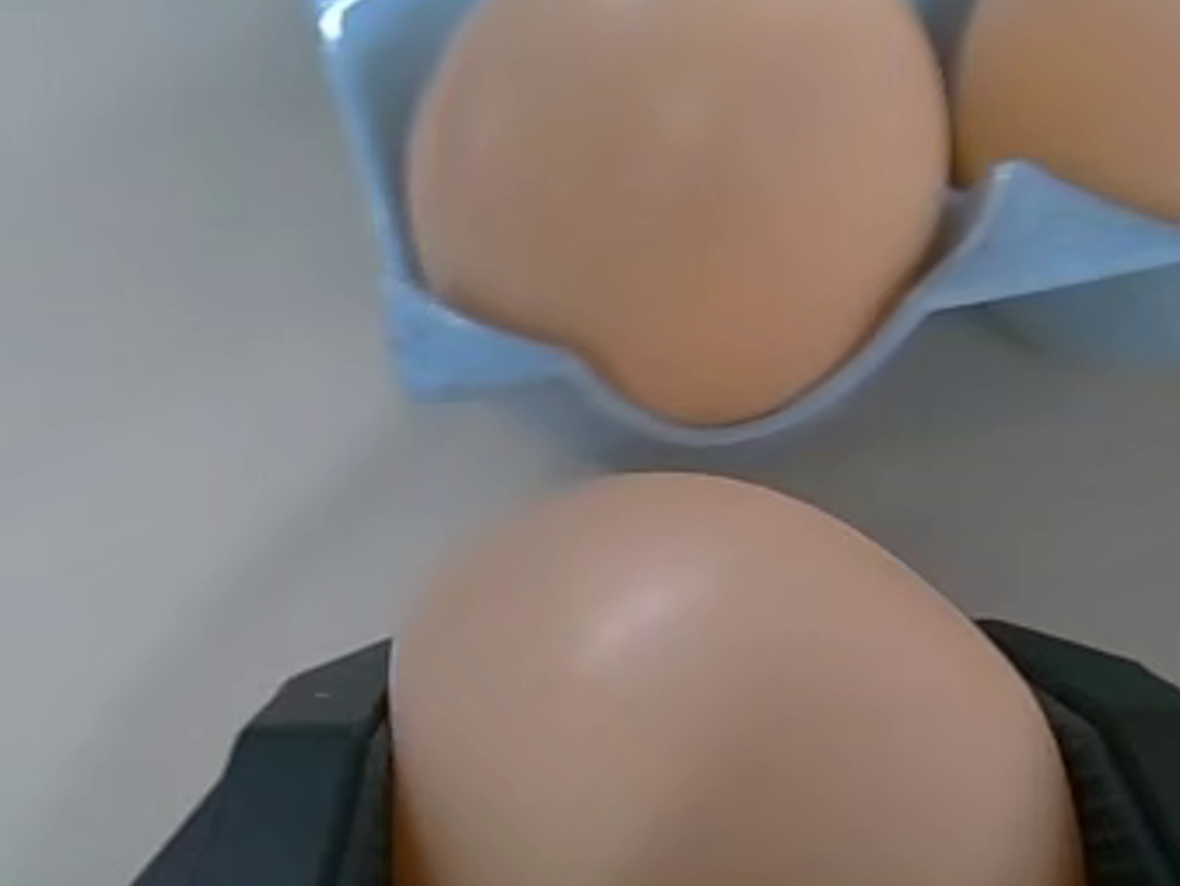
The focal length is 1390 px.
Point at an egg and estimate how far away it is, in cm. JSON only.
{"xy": [740, 884], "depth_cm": 6.8}
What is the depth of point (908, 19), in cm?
10.5
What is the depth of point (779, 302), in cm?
9.8
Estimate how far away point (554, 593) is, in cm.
7.7
